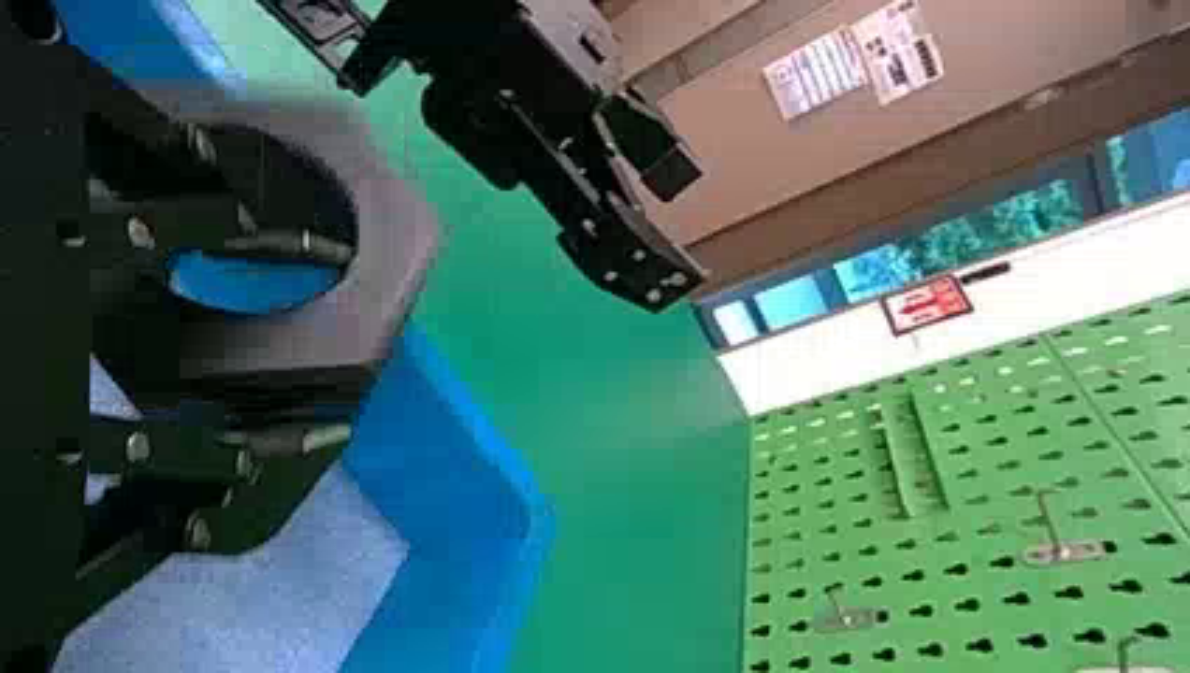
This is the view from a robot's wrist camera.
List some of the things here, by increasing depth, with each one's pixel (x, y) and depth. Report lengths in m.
- metal pegboard hook: [1056, 551]; 0.687 m
- metal pegboard hook: [840, 618]; 0.757 m
- green pegboard: [893, 520]; 0.834 m
- red sign: [936, 301]; 1.358 m

